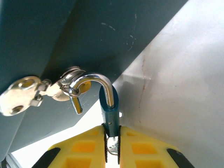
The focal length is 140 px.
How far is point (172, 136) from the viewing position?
0.080 meters

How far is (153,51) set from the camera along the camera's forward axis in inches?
3.24

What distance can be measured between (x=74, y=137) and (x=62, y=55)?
0.149 feet

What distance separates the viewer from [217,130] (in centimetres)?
6.7

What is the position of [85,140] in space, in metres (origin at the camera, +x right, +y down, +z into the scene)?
(-0.013, 0.030, 0.072)

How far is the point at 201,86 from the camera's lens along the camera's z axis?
6.9 cm

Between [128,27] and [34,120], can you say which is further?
[34,120]

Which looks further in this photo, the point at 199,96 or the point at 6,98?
the point at 199,96

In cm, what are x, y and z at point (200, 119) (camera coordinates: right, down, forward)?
(4.7, 1.9, 7.1)

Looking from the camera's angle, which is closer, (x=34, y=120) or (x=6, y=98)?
(x=6, y=98)

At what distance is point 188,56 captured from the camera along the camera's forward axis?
0.071 meters

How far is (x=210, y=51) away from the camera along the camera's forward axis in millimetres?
65

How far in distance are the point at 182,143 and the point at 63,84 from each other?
0.072m

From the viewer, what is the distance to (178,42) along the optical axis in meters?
0.073

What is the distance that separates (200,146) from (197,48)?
0.168ft

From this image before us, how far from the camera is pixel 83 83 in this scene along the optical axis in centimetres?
6.5
